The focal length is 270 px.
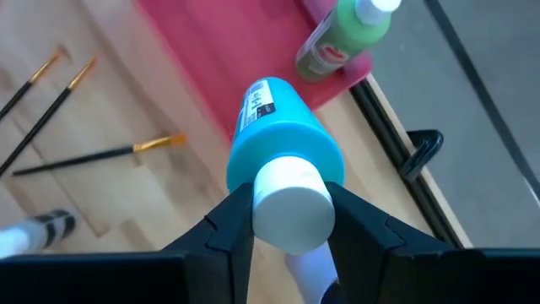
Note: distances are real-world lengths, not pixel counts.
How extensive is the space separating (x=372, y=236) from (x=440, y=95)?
1.587 m

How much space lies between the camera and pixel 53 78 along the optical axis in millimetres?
305

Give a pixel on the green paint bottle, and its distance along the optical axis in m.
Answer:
(342, 37), 0.240 m

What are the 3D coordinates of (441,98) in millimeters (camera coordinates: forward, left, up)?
(1380, -878, 259)

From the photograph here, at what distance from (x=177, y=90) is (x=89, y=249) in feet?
0.681

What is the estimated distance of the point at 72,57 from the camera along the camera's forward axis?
30.9cm

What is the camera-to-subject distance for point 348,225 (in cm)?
8.2

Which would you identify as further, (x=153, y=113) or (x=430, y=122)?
(x=430, y=122)

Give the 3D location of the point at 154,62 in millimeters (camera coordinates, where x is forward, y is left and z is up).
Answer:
(327, 136, 104)

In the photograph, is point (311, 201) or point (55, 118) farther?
point (55, 118)

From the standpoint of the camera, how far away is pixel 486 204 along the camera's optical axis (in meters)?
1.412

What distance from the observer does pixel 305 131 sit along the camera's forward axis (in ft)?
0.343

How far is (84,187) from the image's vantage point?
309mm

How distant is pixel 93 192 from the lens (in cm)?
31.0

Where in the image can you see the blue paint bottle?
(283,139)

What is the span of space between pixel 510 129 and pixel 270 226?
1897 millimetres

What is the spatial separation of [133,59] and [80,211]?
185mm

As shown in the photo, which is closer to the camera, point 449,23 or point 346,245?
point 346,245

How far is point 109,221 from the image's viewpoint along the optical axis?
313 mm
